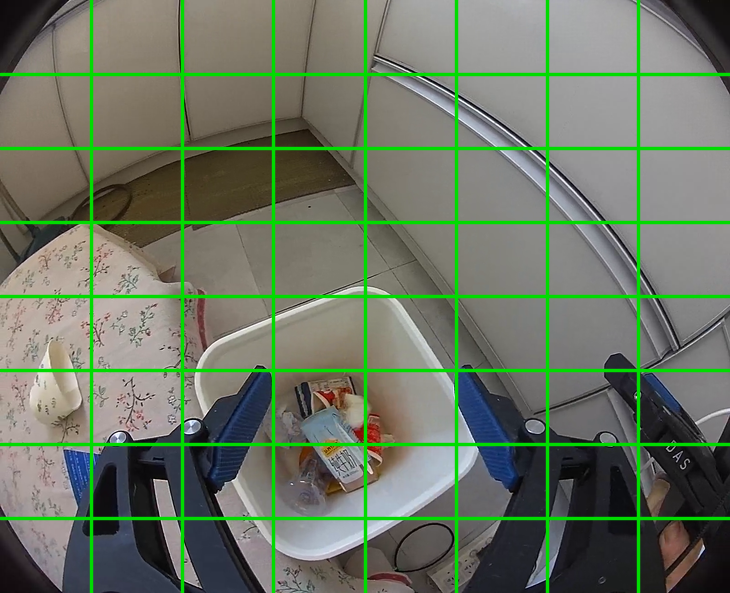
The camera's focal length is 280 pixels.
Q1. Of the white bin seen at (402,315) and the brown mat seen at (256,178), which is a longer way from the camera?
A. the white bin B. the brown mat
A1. B

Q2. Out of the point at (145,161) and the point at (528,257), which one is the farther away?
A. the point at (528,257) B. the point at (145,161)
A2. B

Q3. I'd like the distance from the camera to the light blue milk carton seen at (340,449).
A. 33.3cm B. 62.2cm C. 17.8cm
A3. A

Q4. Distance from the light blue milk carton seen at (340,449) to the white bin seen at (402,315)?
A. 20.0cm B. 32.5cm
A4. A

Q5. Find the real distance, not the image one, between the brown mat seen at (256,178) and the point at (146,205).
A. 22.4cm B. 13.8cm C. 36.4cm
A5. C

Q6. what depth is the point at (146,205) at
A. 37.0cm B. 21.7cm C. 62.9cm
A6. C

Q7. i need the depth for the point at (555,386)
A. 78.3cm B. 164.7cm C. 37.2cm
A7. C

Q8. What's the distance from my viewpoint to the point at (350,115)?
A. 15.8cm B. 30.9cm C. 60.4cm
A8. C

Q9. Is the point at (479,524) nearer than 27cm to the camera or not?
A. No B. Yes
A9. A

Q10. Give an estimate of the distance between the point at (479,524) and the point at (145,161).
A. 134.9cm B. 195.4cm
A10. A

